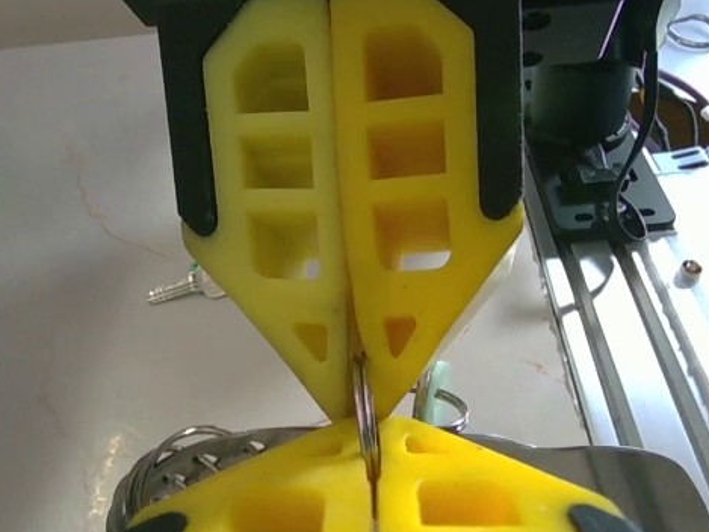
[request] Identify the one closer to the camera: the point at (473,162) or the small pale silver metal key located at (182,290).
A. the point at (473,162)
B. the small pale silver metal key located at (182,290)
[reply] A.
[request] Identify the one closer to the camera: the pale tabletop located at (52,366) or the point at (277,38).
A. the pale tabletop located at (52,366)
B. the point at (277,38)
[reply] B.
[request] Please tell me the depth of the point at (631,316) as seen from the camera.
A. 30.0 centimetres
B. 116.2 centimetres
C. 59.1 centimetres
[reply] A.
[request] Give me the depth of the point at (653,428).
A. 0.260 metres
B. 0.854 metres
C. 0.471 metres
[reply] A.
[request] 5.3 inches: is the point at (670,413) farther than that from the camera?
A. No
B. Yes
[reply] B.
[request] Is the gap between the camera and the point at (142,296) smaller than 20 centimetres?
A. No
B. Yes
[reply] A.
